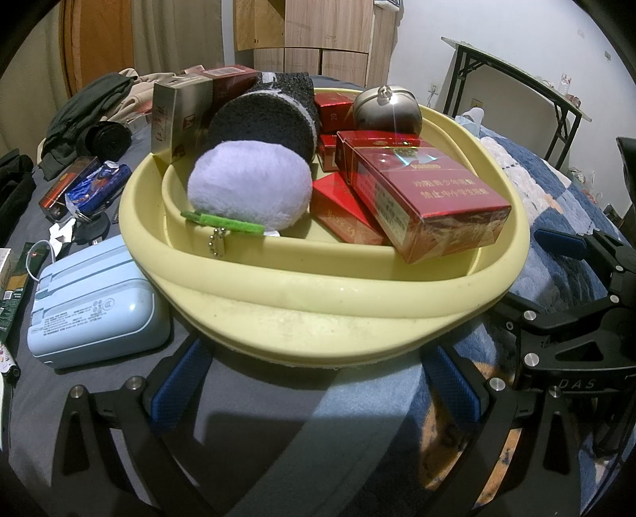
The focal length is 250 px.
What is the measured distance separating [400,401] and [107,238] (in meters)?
0.216

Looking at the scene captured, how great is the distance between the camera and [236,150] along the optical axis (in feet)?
0.325

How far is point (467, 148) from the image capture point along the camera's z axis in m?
0.172

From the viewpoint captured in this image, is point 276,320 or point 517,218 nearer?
point 276,320

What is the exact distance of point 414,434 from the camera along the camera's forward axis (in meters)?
0.081

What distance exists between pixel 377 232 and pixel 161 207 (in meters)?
0.130

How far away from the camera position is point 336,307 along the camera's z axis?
73 millimetres

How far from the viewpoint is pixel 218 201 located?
0.099m

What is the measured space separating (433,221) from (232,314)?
72 millimetres

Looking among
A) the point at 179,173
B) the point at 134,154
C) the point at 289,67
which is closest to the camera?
the point at 179,173

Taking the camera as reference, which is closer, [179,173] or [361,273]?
[361,273]

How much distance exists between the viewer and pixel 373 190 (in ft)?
0.329

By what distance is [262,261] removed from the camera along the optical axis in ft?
0.331

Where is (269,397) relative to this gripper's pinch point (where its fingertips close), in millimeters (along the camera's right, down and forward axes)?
(-19, 24, -38)

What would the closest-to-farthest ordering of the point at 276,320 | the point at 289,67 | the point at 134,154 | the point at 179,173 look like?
the point at 276,320
the point at 179,173
the point at 134,154
the point at 289,67

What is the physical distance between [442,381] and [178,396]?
0.108 metres

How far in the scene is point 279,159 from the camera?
4.04 inches

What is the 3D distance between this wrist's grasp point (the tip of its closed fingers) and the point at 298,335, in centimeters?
6.3

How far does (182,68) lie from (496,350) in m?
2.159

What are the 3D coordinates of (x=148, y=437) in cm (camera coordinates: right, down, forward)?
(-4.8, 5.1, 4.4)

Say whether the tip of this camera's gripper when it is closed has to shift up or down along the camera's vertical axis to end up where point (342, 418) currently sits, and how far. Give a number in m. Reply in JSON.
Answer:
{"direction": "down", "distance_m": 0.032}

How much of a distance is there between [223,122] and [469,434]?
174 mm

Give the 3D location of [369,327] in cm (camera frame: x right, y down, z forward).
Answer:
(1.6, 2.0, 7.0)

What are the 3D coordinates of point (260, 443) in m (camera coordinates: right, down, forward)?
(-0.023, 0.076, 0.080)

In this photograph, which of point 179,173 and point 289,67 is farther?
point 289,67

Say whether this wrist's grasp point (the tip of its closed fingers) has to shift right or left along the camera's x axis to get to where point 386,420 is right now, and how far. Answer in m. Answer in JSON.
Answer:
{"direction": "right", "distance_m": 0.031}

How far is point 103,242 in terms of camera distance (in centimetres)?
10.0
